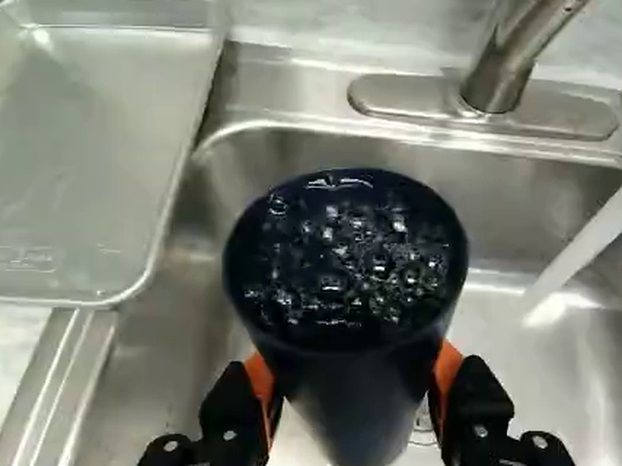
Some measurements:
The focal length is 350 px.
**depth from camera for the spot at pixel (335,114)
[1] 19.9 cm
[2] 34.4 cm
[3] 59.4 cm
[4] 102.5 cm**
2

**From the camera's point of view, is the spot at pixel (226,192) or the spot at pixel (580,286) farther away?
[1] the spot at pixel (226,192)
[2] the spot at pixel (580,286)**
2

**the depth at the spot at pixel (155,453)?
[1] 6.6 cm
[2] 11.3 cm**
2

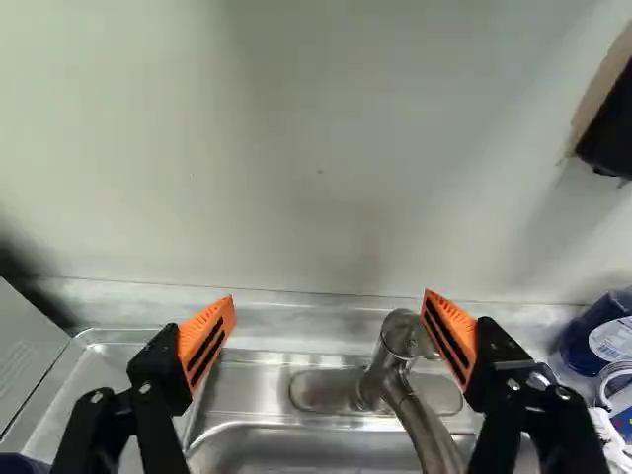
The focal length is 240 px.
**depth from camera for the spot at pixel (276,349)
[1] 40.2 cm
[2] 14.2 cm
[3] 23.9 cm
[4] 8.5 cm**
1

**From the camera's point of view, is the spot at pixel (205,93) or the spot at pixel (404,174) farther away?
[1] the spot at pixel (404,174)
[2] the spot at pixel (205,93)**
1

**the depth at the spot at pixel (461,376)?
[1] 4.6 cm
[2] 12.6 cm
[3] 7.6 cm**
2

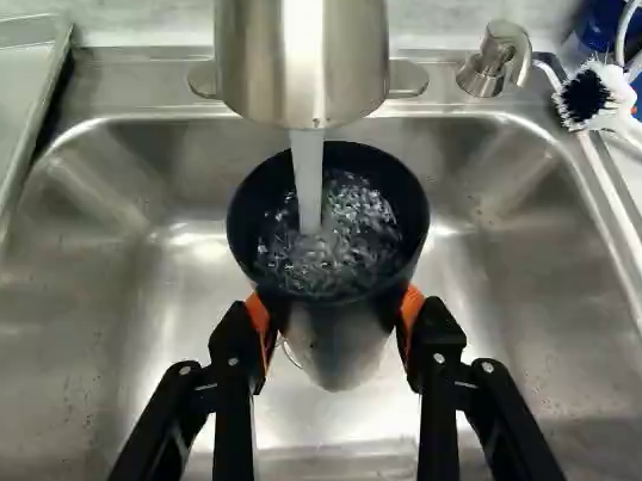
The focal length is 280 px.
**depth from camera for the spot at pixel (128,224)
[1] 58.2 cm
[2] 143.1 cm
[3] 37.1 cm
[4] 91.3 cm**
3

**From the camera's point of view, is the spot at pixel (222,164) or the spot at pixel (226,18) farther away?
[1] the spot at pixel (226,18)
[2] the spot at pixel (222,164)**
2

**the depth at the spot at pixel (591,128)?
[1] 6.1 cm
[2] 27.5 cm
[3] 13.0 cm**
2

